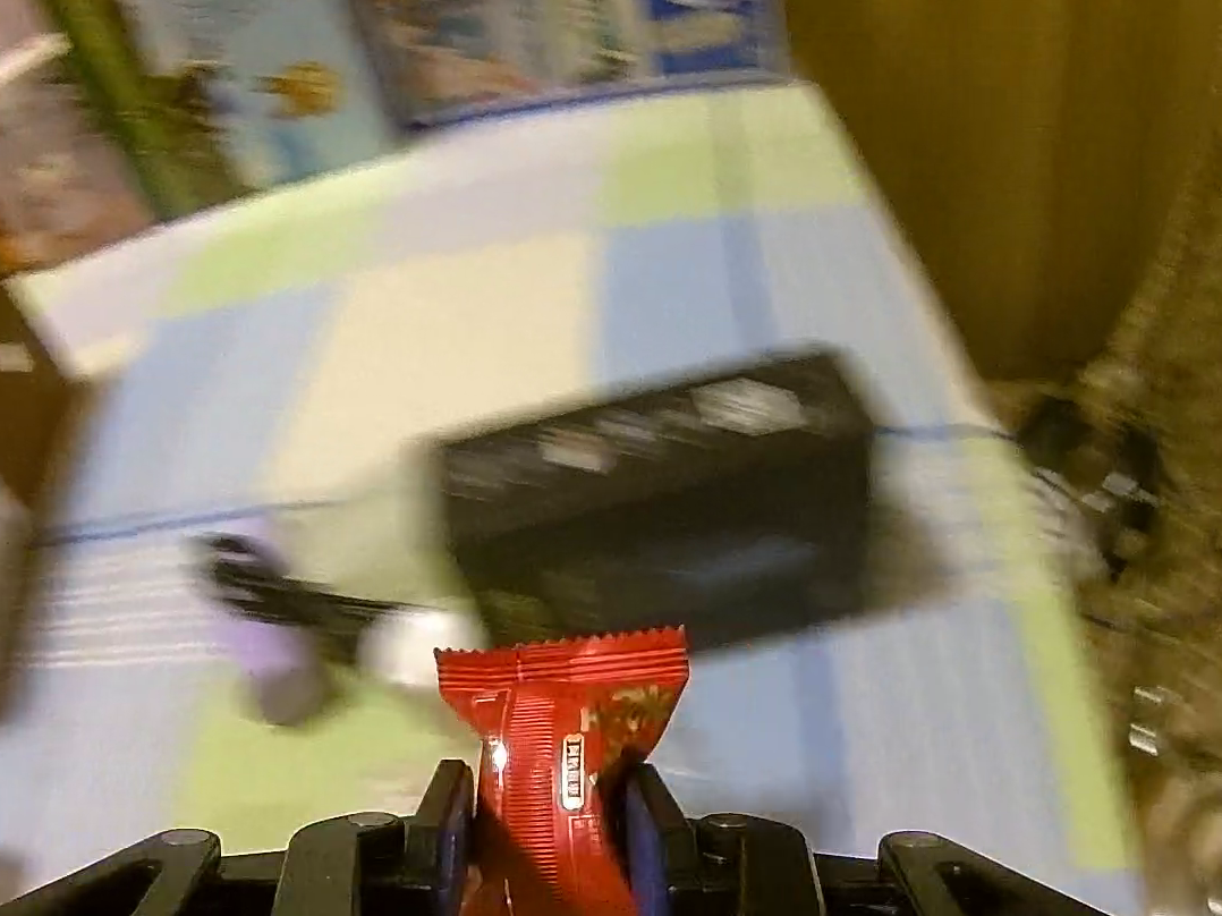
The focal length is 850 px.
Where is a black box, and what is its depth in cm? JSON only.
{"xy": [662, 500], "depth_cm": 21.7}
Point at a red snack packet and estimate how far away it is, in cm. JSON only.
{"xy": [560, 795], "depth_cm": 12.9}
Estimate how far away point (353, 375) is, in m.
0.400
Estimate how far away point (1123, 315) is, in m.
0.737
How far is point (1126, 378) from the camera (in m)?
0.636
